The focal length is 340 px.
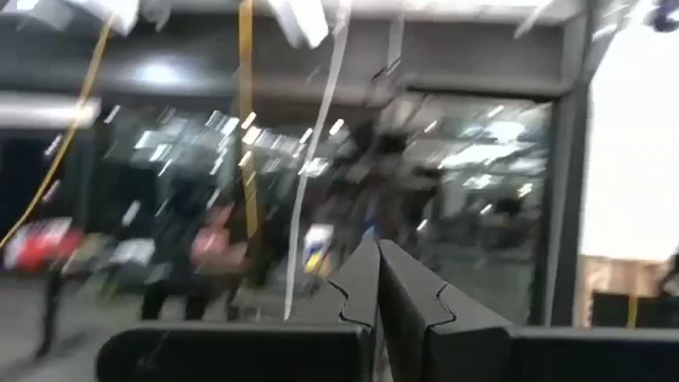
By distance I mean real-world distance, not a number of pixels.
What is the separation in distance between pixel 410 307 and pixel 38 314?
443.0cm

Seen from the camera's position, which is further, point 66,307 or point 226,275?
point 66,307

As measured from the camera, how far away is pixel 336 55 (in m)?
3.542

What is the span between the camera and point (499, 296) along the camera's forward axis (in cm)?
349.5

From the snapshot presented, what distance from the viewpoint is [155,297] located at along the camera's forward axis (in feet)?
7.865

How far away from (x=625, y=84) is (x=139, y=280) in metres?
3.885

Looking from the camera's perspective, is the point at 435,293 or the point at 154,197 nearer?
the point at 435,293

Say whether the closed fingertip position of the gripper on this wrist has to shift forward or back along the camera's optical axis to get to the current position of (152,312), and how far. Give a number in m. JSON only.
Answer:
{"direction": "forward", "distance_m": 2.268}

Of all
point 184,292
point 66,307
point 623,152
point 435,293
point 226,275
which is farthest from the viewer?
point 66,307

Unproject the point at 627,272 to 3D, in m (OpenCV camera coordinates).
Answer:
(2.438, 0.662, 2.905)

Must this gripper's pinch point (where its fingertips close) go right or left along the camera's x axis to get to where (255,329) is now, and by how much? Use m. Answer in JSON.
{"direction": "left", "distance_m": 0.019}

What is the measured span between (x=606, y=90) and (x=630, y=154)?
0.562 meters

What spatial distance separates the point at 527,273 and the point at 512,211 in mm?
646

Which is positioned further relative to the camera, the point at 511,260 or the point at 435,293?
the point at 511,260

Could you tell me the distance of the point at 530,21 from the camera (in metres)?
3.546

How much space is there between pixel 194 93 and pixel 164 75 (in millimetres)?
379

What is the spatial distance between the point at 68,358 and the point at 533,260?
4203 millimetres

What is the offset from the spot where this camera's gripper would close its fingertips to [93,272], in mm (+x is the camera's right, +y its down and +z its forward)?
(-1614, 480, 2082)

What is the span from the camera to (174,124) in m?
3.577

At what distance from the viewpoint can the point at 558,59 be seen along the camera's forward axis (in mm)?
3524

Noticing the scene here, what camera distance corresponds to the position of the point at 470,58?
357.2 cm

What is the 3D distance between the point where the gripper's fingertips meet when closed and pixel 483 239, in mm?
3797

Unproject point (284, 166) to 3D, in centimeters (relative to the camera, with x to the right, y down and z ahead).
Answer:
(-58.4, -29.0, 348.2)

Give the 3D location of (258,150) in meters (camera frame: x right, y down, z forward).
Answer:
(-0.862, -0.457, 3.518)

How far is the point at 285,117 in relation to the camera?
3.554 meters

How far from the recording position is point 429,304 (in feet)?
0.215

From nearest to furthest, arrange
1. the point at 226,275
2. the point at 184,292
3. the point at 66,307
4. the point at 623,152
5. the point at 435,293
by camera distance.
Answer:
the point at 435,293, the point at 184,292, the point at 226,275, the point at 623,152, the point at 66,307
